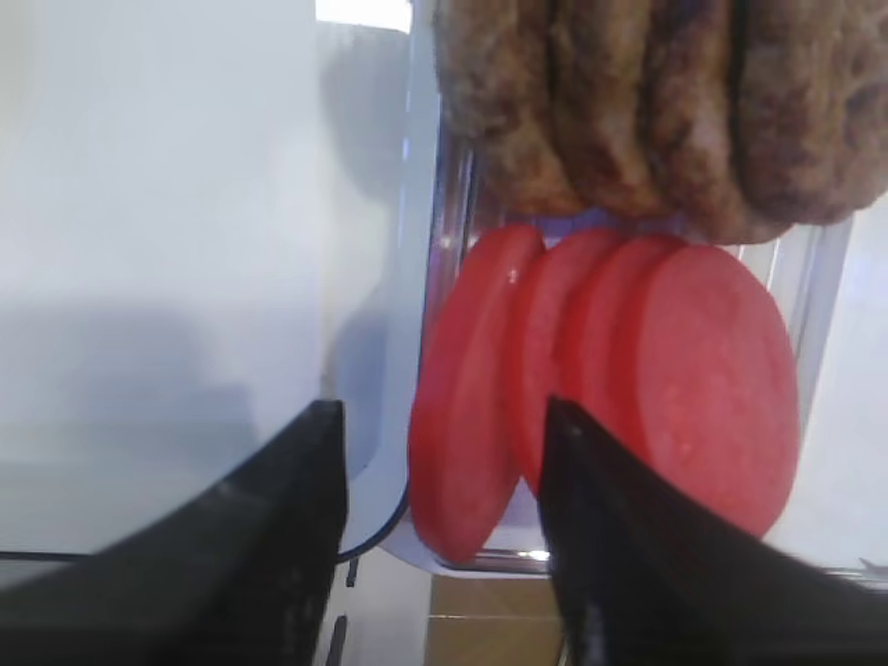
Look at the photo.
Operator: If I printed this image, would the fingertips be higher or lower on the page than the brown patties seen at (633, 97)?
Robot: lower
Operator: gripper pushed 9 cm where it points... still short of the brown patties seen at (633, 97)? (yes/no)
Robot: no
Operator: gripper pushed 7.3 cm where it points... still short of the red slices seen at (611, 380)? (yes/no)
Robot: no
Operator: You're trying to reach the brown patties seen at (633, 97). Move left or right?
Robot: right
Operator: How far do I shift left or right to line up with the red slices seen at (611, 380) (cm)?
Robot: 3.9 cm right
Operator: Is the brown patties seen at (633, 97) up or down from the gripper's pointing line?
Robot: up
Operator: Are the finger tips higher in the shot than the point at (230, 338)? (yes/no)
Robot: no
